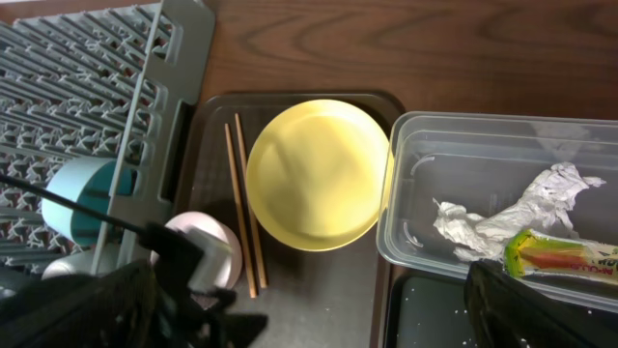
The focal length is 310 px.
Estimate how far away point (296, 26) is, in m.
0.46
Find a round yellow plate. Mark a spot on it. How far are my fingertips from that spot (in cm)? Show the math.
Where the fingertips would meet: pixel (305, 287), depth ≈ 9.5 cm
Round yellow plate: pixel (316, 165), depth ≈ 40.0 cm
Ahead = object depth − fingertip depth = 40.0 − 9.5 = 30.5 cm
Right of the fingertips ≈ 1.3 cm
Down from the fingertips ≈ -4.3 cm
Distance = √(ahead² + right² + down²) = √(30.5² + 1.3² + (-4.3)²) = 30.8 cm
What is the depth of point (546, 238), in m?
0.28
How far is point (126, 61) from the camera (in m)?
0.50
